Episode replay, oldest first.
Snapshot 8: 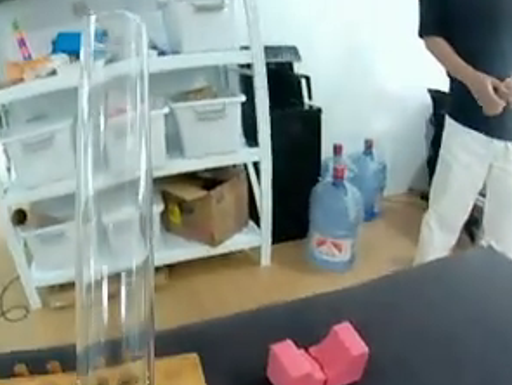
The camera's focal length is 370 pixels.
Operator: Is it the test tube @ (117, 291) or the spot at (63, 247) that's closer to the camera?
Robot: Going with the test tube @ (117, 291).
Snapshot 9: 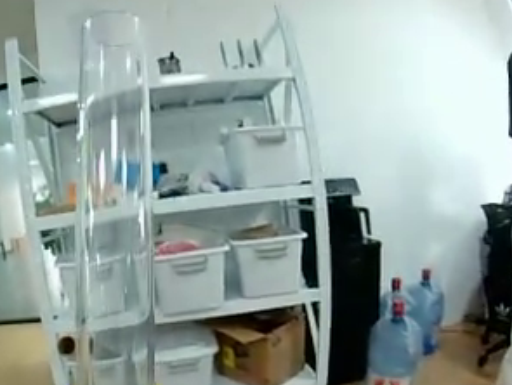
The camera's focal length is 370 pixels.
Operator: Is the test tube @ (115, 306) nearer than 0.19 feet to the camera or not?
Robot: No
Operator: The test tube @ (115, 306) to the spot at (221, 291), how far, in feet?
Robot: Around 4 feet.
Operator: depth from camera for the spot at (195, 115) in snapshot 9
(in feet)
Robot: Its depth is about 6 feet.
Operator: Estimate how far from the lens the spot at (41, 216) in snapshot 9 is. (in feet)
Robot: Estimated at 4 feet.
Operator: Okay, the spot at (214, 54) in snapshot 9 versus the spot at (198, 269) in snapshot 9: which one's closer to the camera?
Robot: Pretty sure it's the spot at (198, 269) in snapshot 9.
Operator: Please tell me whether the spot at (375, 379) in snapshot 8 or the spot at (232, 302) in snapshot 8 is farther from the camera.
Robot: It's the spot at (232, 302) in snapshot 8.
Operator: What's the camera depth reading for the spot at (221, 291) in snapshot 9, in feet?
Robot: Roughly 4 feet from the viewpoint.
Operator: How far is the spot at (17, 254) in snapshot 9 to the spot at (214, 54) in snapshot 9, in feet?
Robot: It comes to 8 feet.
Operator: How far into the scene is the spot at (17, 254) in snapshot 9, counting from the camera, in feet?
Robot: I'd say 9 feet.
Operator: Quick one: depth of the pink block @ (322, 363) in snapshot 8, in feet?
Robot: Estimated at 1 foot.
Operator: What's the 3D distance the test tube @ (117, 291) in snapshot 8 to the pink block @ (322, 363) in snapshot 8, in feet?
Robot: They're about 1 foot apart.
